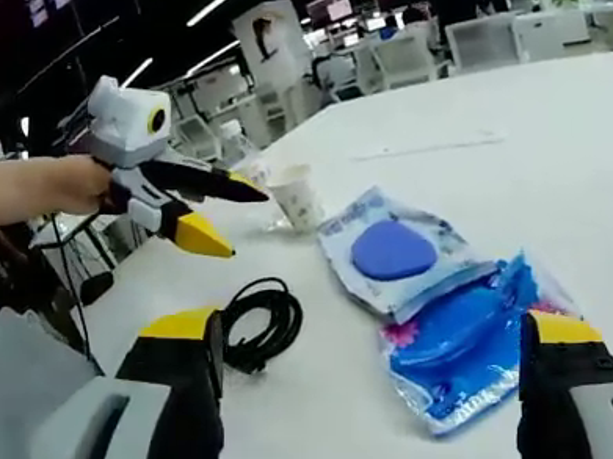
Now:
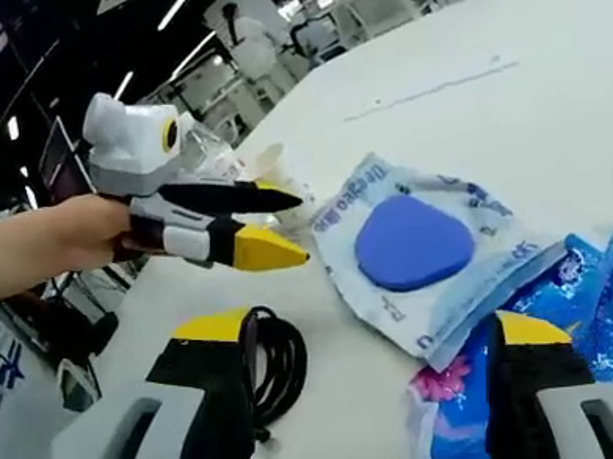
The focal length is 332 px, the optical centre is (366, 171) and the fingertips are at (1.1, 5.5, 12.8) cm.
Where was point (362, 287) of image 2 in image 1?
[354, 274]
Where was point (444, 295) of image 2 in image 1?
[409, 285]
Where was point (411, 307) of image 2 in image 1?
[386, 289]
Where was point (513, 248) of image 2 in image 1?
[461, 262]
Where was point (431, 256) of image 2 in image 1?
[405, 261]
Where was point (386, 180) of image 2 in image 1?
[382, 208]
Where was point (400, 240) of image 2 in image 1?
[385, 249]
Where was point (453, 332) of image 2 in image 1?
[410, 303]
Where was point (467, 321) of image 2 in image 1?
[421, 300]
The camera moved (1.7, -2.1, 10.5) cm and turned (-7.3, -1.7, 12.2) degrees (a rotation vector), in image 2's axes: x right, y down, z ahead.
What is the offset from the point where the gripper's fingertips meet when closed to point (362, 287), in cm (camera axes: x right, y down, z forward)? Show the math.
In image 1: (354, 274)
Lens distortion: small
Without the rotation = (354, 274) rotated by (7.3, 1.7, -12.2) degrees = (381, 229)
Disparity in y = 229 - 287 = -58 px
Pixels from centre = 229 - 171 = 58 px
Depth = (focal length · move down - pixels from centre · move ahead) / disparity = (332 · (-2.1) - 58 · 10.5) / (-58) = (-697.2 - 609) / (-58) = -1306.2 / (-58) = 22.5 cm
Right of the camera ≈ -0.3 cm
Down from the camera ≈ 8.3 cm
Offset = (right, down, depth) - fingertips = (-0.3, 8.3, 22.5) - (1.1, 5.5, 12.8) = (-1.4, 2.8, 9.7) cm
Between the fingers? no
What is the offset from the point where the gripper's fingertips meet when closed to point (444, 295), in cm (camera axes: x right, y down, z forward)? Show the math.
In image 1: (409, 285)
Lens distortion: small
Without the rotation = (409, 285) rotated by (7.3, 1.7, -12.2) degrees = (436, 228)
Disparity in y = 228 - 295 = -67 px
Pixels from centre = 228 - 171 = 57 px
Depth = (focal length · move down - pixels from centre · move ahead) / disparity = (332 · (-2.1) - 57 · 10.5) / (-67) = (-697.2 - 598.5) / (-67) = -1295.7 / (-67) = 19.3 cm
Right of the camera ≈ 4.9 cm
Down from the camera ≈ 7.8 cm
Offset = (right, down, depth) - fingertips = (4.9, 7.8, 19.3) - (1.1, 5.5, 12.8) = (3.8, 2.3, 6.5) cm
Between the fingers? no
